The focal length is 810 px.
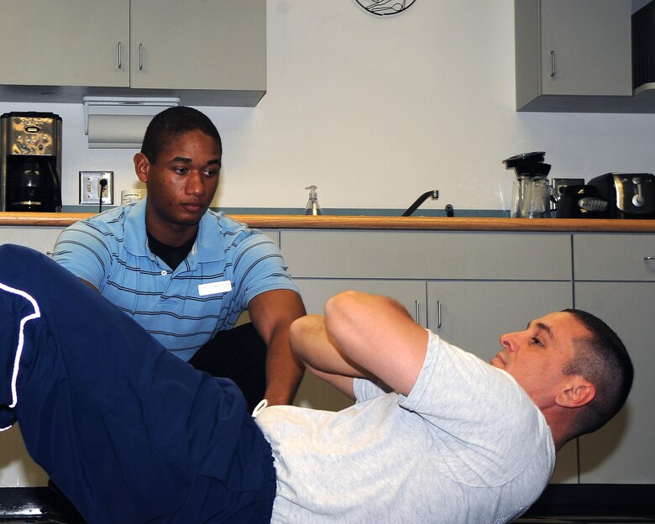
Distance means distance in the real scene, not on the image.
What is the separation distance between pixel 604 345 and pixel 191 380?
70 cm

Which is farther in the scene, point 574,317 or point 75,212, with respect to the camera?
point 75,212

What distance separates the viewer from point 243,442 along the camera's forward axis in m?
1.34

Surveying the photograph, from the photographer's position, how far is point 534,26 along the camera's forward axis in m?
3.66

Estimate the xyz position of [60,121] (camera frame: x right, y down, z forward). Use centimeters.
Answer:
(-113, -60, 345)

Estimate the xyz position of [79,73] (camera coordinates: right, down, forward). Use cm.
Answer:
(-102, -77, 334)

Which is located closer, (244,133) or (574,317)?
(574,317)

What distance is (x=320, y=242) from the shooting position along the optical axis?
3109 millimetres

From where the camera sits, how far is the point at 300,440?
4.43ft

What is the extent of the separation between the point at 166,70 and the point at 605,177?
1.96m

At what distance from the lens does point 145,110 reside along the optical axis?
361 cm

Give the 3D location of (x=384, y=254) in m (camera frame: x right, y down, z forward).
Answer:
(0.22, -0.03, 3.14)

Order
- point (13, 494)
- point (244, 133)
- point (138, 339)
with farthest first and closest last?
point (244, 133) → point (13, 494) → point (138, 339)

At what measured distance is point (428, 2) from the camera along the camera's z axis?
387 centimetres

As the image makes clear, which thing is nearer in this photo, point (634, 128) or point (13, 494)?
point (13, 494)

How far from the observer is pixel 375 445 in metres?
1.31

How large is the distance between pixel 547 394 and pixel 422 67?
2.73 metres

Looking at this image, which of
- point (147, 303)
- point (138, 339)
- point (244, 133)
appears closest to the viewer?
point (138, 339)

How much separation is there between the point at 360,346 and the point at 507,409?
24 centimetres

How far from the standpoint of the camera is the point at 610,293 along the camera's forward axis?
127 inches

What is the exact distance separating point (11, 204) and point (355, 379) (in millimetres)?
2209

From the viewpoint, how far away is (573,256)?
10.6 feet

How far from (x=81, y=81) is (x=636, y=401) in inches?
101
